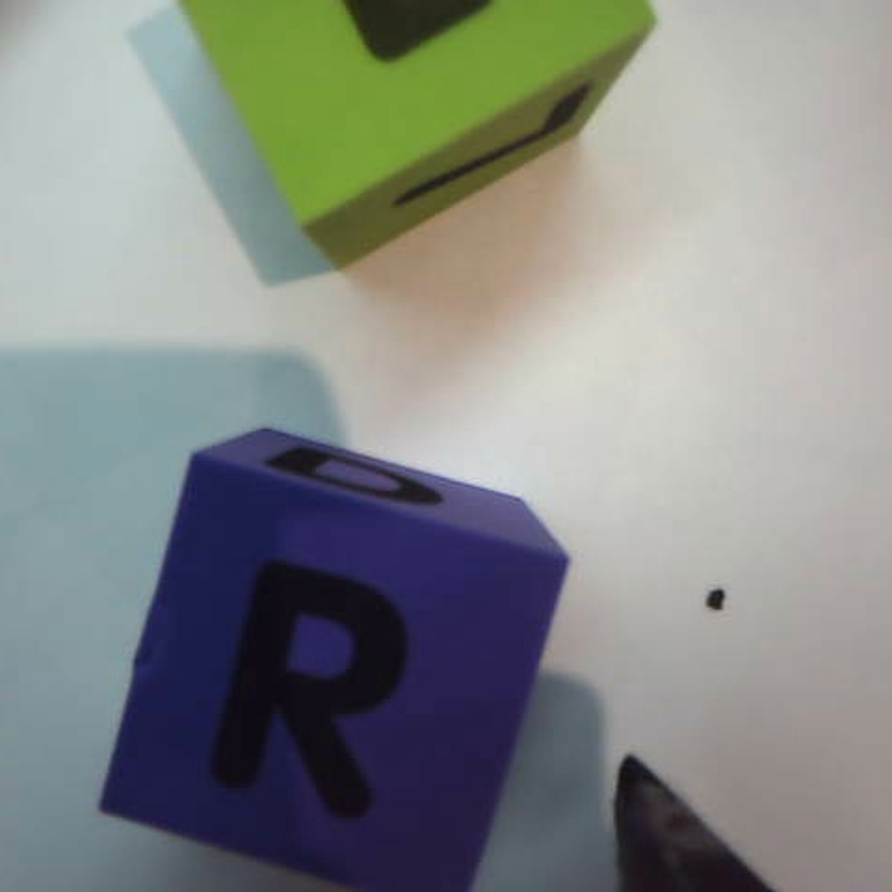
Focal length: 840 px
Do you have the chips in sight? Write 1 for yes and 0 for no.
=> 0
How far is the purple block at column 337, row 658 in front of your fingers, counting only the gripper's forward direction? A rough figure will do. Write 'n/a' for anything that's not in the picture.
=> 2cm.
